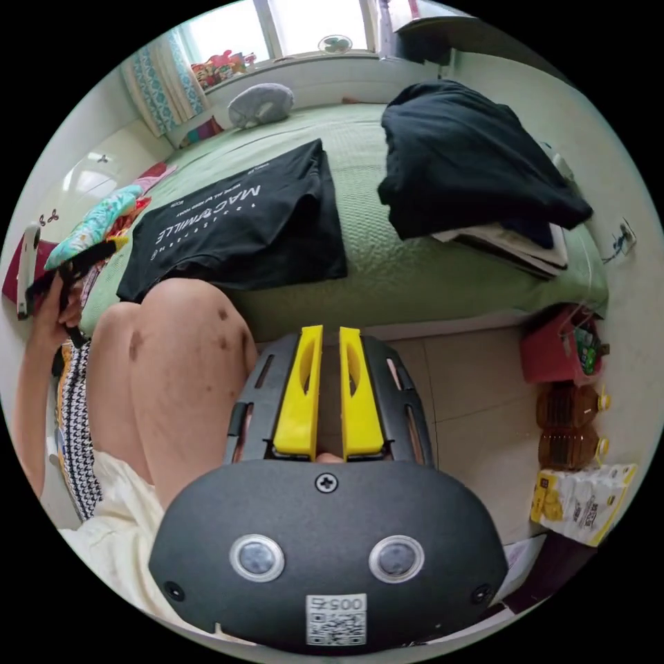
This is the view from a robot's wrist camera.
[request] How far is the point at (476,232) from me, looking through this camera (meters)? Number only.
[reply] 0.187
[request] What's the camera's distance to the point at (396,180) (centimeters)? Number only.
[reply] 12.7
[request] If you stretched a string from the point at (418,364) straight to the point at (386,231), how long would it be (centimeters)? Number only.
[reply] 56.4
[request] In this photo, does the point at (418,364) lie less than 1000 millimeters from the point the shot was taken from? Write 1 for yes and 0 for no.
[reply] 1
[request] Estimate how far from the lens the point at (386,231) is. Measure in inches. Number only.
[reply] 9.7
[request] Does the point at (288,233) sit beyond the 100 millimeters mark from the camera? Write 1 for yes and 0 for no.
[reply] 1
